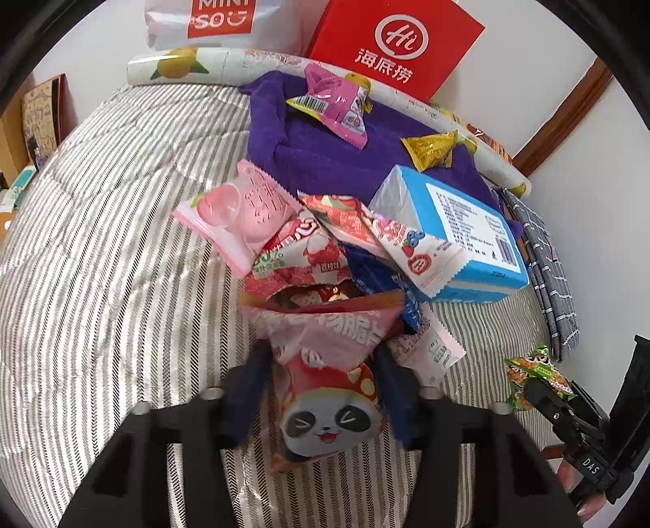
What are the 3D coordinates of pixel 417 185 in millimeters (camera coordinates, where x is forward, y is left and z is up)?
(158, -69, 68)

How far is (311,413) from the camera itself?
3.30 inches

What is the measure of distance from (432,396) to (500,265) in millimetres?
147

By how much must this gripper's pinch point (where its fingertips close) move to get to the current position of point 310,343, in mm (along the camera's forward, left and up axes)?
(-37, 4, 11)

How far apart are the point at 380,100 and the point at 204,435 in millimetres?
404

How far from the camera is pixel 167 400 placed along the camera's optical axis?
10.1 centimetres

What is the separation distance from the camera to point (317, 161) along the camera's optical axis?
164 mm

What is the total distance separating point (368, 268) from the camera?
0.453ft

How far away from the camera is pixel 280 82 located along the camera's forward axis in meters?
0.222

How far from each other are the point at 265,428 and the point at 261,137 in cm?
18.4

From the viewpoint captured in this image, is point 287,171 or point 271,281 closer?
point 271,281

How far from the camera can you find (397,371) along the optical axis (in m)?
0.090

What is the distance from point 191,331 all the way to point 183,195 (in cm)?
10.3

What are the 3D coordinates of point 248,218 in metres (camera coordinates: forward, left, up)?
(0.133, 0.041, 0.036)

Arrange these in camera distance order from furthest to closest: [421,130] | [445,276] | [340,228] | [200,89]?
1. [421,130]
2. [200,89]
3. [340,228]
4. [445,276]

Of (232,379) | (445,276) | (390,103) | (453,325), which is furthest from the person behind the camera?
(390,103)

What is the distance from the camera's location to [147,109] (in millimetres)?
185

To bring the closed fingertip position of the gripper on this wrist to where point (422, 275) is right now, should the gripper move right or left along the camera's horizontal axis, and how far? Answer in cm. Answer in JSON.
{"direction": "right", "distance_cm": 4.9}

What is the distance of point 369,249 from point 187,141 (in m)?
0.196

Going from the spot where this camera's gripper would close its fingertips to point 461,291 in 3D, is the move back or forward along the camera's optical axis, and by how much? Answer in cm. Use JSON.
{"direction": "forward", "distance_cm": 4.6}

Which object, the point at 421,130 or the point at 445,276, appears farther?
the point at 421,130

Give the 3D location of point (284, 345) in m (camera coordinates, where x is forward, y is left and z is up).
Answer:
(0.098, 0.015, -0.026)

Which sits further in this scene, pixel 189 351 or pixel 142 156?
pixel 142 156

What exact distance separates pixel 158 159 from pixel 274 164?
0.112m

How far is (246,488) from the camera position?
0.307ft

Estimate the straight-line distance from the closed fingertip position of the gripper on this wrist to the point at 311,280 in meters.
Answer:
0.037

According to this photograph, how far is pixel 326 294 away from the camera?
13.6cm
